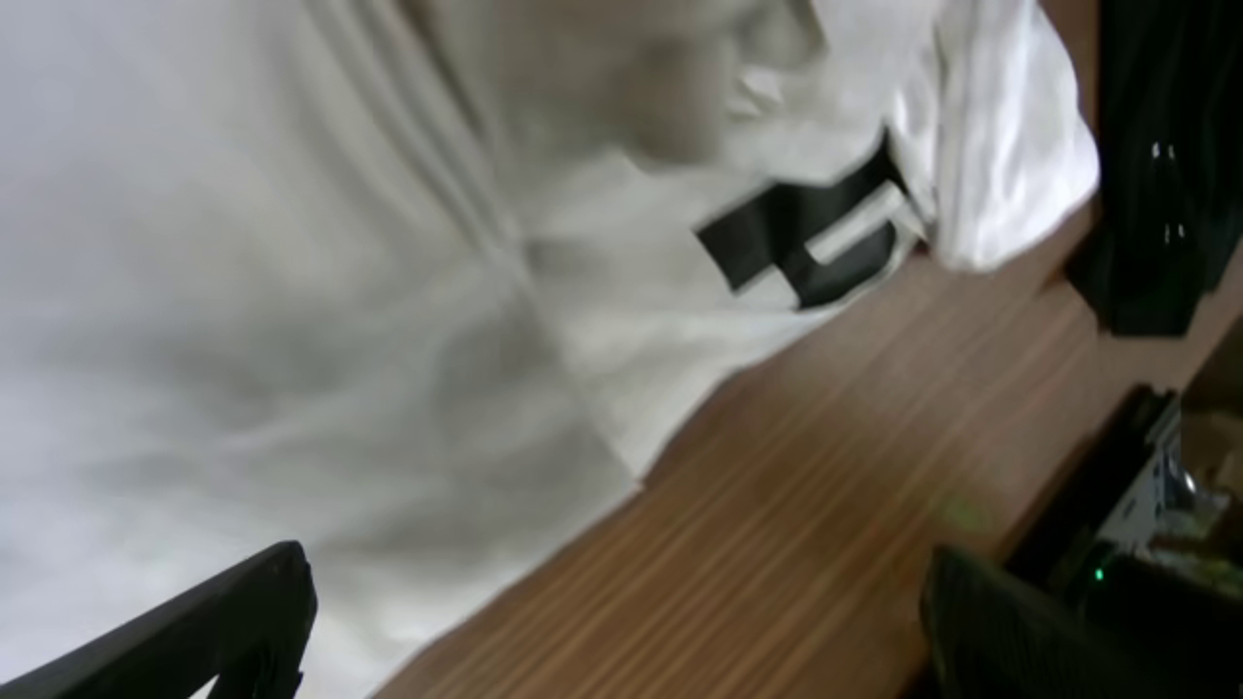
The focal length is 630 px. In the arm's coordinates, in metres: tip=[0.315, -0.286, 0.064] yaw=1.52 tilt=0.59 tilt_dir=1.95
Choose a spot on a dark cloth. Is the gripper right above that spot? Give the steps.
Dark cloth: at (1150, 261)
Going straight down, the gripper lands at: (463, 427)
Offset right in the picture ≈ 0.356 m
Offset up in the picture ≈ 0.030 m
Picture right, in the arm's axes = (cos(yaw), sin(yaw)) = (cos(1.52), sin(1.52)) = (0.051, 0.999)
Picture up, in the arm's axes = (-sin(yaw), cos(yaw)) = (-0.999, 0.051)
Move = offset right · picture right + offset up · picture up = 0.356 · (0.051, 0.999) + 0.030 · (-0.999, 0.051) = (-0.012, 0.357) m
New position = tip + move = (0.315, -0.286) + (-0.012, 0.357) = (0.303, 0.071) m
Length of the move = √((-0.012)² + 0.357²) = 0.357 m
Lined up (within 0.02 m)? 0.357 ≥ 0.02, so no
